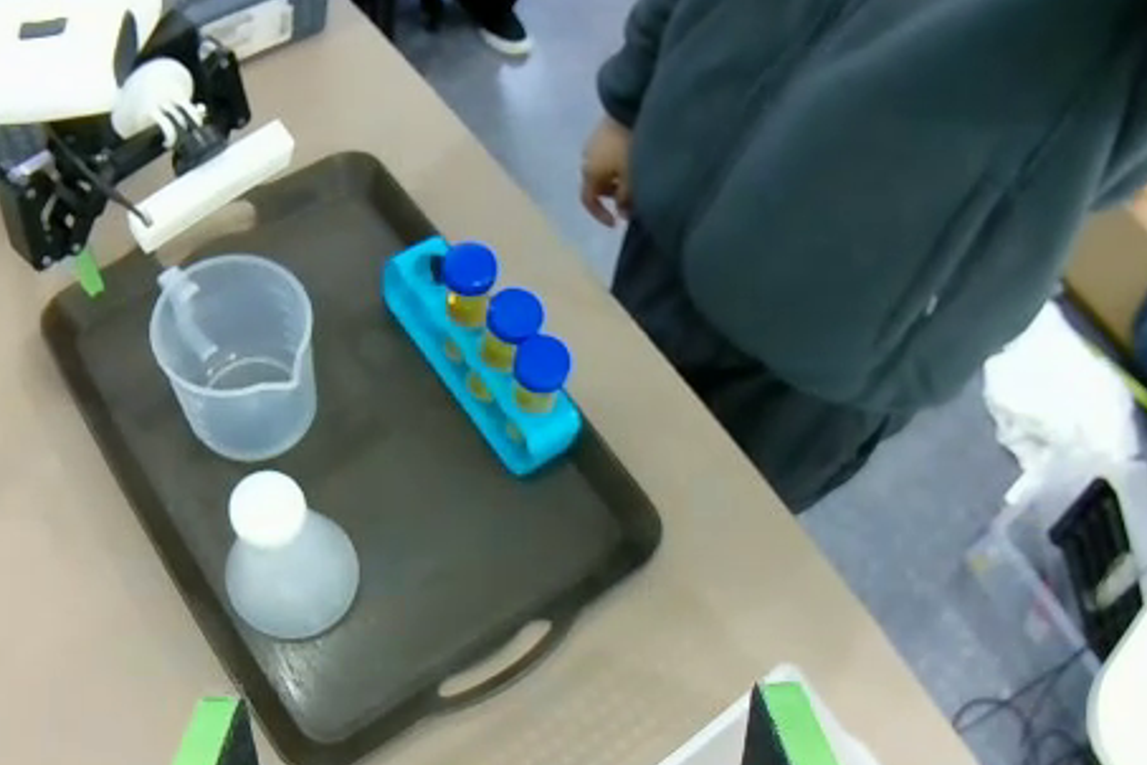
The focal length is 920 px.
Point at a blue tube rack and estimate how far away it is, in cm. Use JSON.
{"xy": [527, 439], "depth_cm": 57.5}
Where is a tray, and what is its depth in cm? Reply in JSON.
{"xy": [477, 553], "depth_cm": 59.8}
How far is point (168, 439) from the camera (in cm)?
60.4
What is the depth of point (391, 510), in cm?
60.2
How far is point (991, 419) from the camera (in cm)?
180.0
